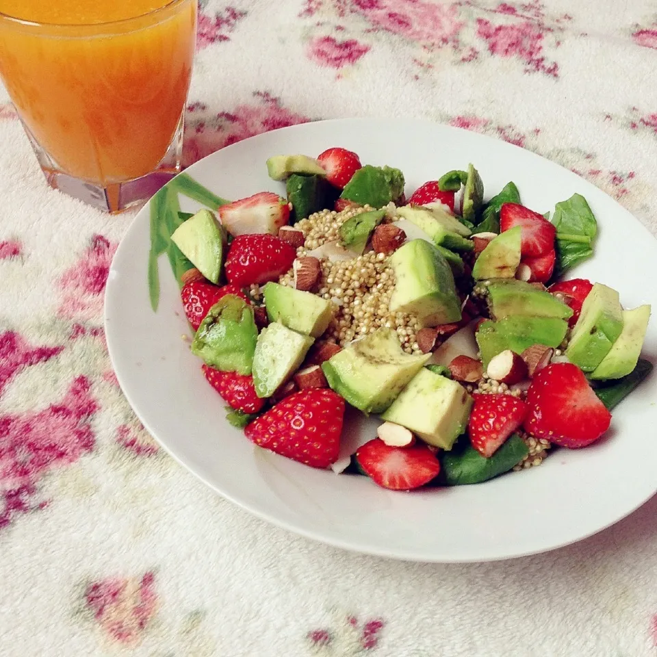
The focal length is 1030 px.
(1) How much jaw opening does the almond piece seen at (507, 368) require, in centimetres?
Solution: 1.4 centimetres
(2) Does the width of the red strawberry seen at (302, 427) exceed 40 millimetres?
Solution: no
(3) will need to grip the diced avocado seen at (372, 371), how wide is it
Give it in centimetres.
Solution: 2.8 centimetres
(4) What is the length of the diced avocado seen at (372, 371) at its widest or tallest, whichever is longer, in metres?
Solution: 0.040 metres
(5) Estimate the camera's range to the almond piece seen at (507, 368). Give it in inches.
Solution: 15.9 inches
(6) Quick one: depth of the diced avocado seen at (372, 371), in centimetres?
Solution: 39.2 centimetres
